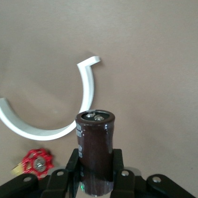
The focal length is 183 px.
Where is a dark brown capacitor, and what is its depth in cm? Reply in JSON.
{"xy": [94, 152], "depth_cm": 13.2}
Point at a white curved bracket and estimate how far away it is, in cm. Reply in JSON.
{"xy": [43, 134], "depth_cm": 28.8}
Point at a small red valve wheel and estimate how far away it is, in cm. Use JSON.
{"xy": [37, 161], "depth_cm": 28.3}
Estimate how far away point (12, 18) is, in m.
0.273
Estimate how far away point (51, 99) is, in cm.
29.0
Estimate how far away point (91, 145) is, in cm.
13.1
